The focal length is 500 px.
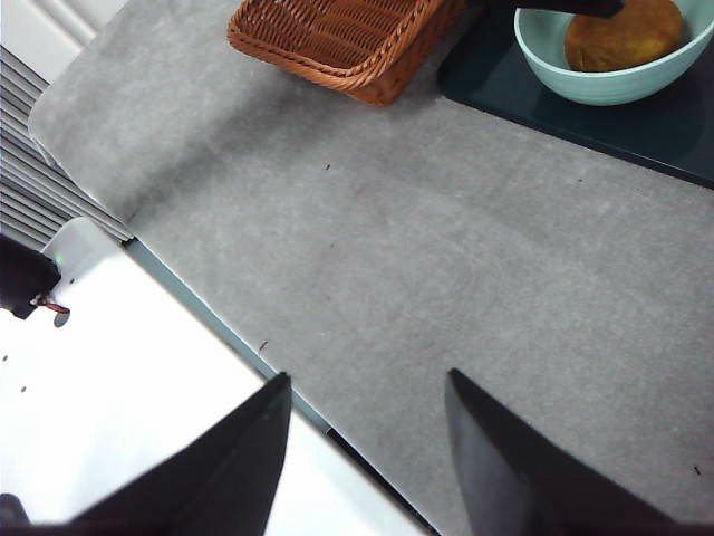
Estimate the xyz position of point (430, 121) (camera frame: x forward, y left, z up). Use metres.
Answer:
(0.402, -0.051, 0.116)

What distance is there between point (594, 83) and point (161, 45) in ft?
1.72

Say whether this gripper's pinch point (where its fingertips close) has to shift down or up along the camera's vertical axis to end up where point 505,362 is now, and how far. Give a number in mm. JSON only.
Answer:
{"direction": "down", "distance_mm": 28}

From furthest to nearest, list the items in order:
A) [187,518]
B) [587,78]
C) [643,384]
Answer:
[587,78] → [643,384] → [187,518]

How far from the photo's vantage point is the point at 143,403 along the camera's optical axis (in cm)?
39.5

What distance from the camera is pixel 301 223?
0.41m

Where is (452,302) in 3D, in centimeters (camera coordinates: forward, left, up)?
(33.1, -5.7, -2.3)

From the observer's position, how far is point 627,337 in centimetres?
28.3

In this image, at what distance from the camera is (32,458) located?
41.6 cm

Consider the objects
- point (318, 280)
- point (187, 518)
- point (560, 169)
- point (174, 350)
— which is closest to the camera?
point (187, 518)

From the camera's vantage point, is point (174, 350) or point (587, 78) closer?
point (587, 78)

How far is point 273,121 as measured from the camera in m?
0.48

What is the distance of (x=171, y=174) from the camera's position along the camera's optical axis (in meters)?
0.50

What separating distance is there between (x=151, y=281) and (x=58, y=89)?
398mm

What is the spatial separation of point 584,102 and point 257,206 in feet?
0.87

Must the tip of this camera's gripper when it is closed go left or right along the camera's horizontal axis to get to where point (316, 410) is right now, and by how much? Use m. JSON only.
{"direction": "left", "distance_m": 0.034}

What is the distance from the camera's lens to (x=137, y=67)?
0.61 metres

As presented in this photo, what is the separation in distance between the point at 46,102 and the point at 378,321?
59.8 centimetres

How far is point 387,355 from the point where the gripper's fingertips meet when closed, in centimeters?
21.3

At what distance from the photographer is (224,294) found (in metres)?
0.41

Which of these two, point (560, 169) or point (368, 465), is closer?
point (368, 465)

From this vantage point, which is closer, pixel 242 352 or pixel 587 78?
pixel 587 78

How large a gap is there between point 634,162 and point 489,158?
0.09m

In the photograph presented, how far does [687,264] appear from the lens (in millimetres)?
287

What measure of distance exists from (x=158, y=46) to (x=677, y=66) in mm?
563

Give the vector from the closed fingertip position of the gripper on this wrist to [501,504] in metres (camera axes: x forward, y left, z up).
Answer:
(-0.038, -0.022, -0.010)

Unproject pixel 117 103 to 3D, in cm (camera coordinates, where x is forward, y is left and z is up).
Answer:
(59.6, 29.3, 19.3)
